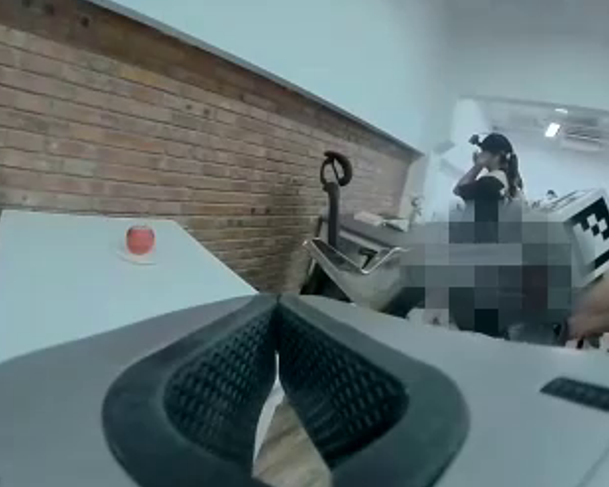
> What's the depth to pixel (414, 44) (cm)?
Maybe 197 cm.
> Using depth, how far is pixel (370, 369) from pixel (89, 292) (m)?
0.67 m or so.
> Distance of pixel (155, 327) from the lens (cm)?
It's about 9 cm away.
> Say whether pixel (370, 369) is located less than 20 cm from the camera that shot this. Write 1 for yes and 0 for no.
1
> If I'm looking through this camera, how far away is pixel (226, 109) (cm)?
Its depth is about 114 cm.
